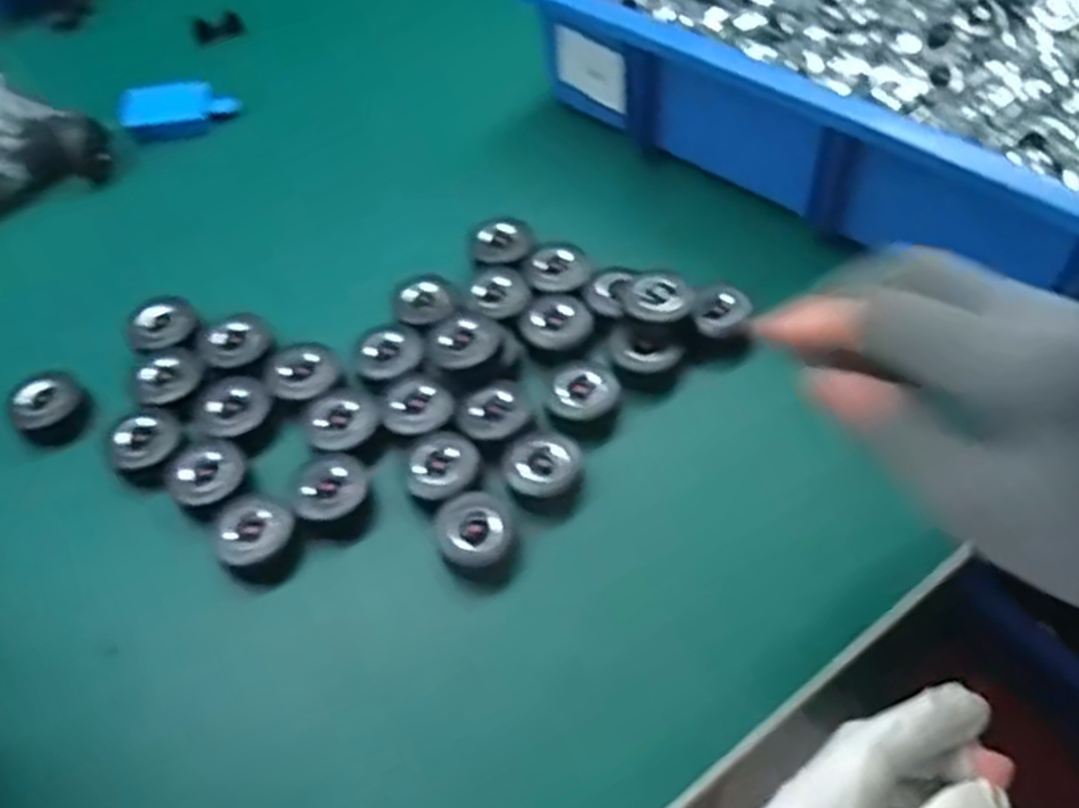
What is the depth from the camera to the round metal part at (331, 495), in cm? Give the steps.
Edge pixels: (331, 454), (331, 535)
Physical size across the view ≈ 3.9 cm
Apparent size = 535 - 454 = 81 px
Focal length ≈ 900 px
Depth = focal length × physical size / apparent size = 900 × 3.9 / 81 = 43.3 cm
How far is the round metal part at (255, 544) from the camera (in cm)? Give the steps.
Edge pixels: (255, 495), (255, 582)
Physical size across the view ≈ 4.1 cm
Apparent size = 582 - 495 = 87 px
Depth = focal length × physical size / apparent size = 900 × 4.1 / 87 = 42.4 cm
